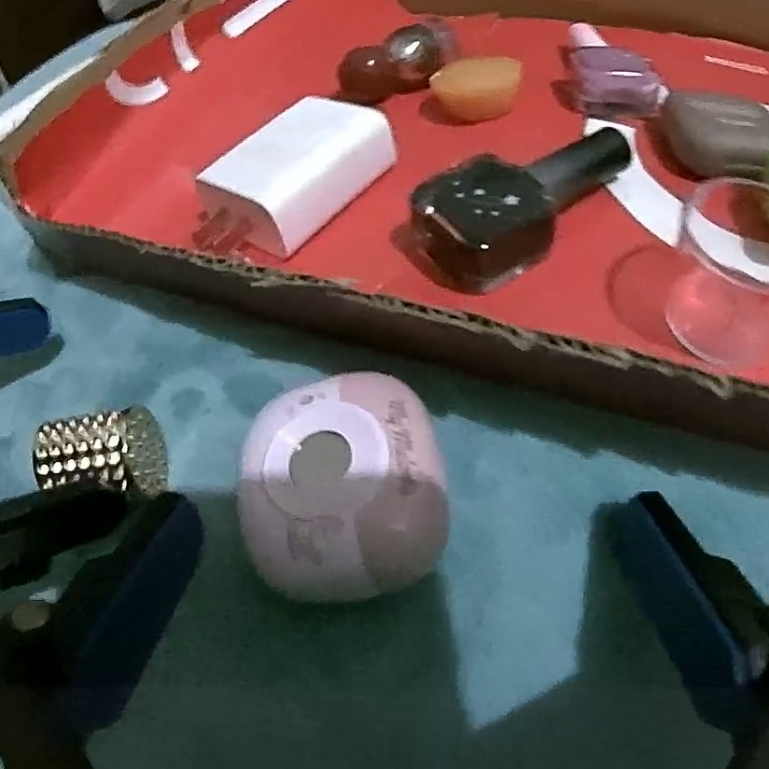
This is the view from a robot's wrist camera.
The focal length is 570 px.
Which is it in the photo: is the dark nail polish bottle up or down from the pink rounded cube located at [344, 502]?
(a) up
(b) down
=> (a) up
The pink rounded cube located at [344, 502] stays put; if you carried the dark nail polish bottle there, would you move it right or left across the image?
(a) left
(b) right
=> (a) left
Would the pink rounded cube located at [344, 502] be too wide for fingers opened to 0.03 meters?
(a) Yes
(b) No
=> (a) Yes
